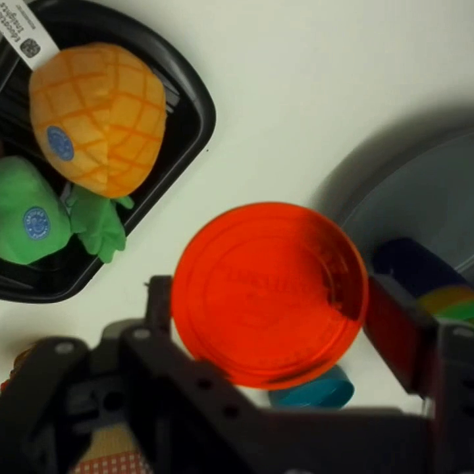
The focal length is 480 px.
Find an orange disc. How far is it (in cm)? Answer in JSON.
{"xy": [260, 289], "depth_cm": 16.7}
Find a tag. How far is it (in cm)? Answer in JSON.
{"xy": [19, 31], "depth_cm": 27.6}
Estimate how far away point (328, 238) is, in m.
0.17
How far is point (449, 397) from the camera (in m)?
0.09
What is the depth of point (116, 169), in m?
0.30
